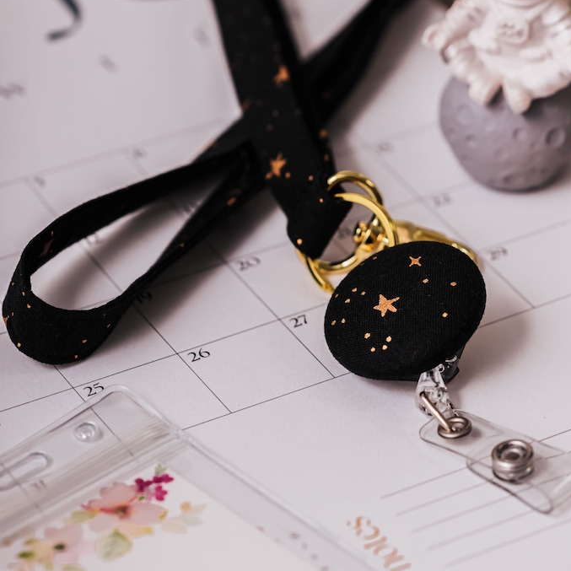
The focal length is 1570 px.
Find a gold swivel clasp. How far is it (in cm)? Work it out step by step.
Position in the image: (372, 231)
Edges: (297, 253), (468, 247)
Size in the image = sqrt((468 - 297)**2 + (253 - 247)**2) = 171 px
Actual size ~ 4.1 cm
Depth = focal length * actual size / size in the image = 1570 * 4.1 / 171 = 37.6 cm
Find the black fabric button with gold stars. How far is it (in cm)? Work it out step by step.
Position in the image: (406, 311)
Edges: (331, 349), (480, 273)
Size in the image = sqrt((480 - 331)**2 + (349 - 273)**2) = 167 px
Actual size ~ 3.7 cm
Depth = focal length * actual size / size in the image = 1570 * 3.7 / 167 = 34.8 cm
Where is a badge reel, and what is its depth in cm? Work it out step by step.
Position in the image: (433, 331)
Edges: (328, 183), (545, 511)
Size in the image = sqrt((545 - 328)**2 + (511 - 183)**2) = 393 px
Actual size ~ 8.7 cm
Depth = focal length * actual size / size in the image = 1570 * 8.7 / 393 = 34.8 cm
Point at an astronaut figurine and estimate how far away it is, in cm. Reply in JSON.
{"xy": [515, 50], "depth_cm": 38.1}
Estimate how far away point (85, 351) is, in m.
0.362
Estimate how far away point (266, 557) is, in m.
0.323
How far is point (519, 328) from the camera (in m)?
0.368
